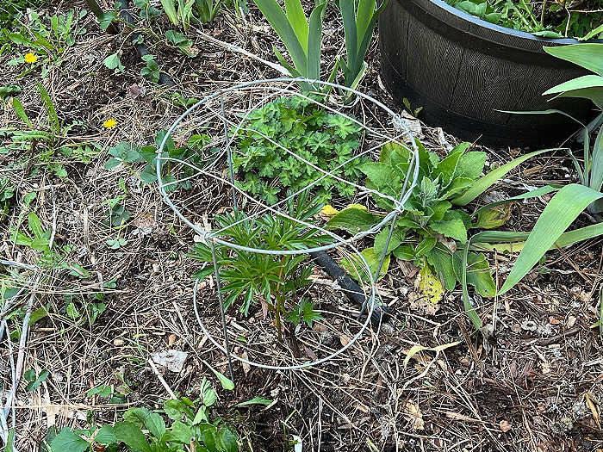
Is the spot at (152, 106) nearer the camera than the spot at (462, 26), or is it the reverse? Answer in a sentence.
Checking the spot at (152, 106) against the spot at (462, 26), the one with less depth is the spot at (462, 26).
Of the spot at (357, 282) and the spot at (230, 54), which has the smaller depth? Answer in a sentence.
In the depth comparison of the spot at (357, 282) and the spot at (230, 54), the closer one is the spot at (357, 282).
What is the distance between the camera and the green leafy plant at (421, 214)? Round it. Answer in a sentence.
The scene depth at the green leafy plant at (421, 214) is 1.3 m.
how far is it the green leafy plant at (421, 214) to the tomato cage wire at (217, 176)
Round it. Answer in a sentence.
Between the green leafy plant at (421, 214) and the tomato cage wire at (217, 176), the distance is 0.4 m.
